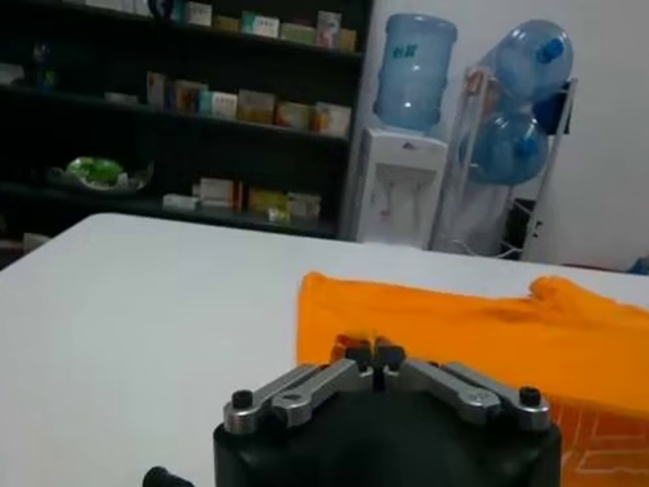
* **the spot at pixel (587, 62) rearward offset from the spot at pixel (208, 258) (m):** 1.2
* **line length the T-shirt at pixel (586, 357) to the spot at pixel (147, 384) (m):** 0.4
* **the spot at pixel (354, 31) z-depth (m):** 1.7
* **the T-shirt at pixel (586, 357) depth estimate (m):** 0.5
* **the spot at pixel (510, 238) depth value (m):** 1.9
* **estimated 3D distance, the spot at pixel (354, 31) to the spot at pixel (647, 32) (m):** 1.2
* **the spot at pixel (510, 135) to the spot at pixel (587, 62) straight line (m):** 0.6
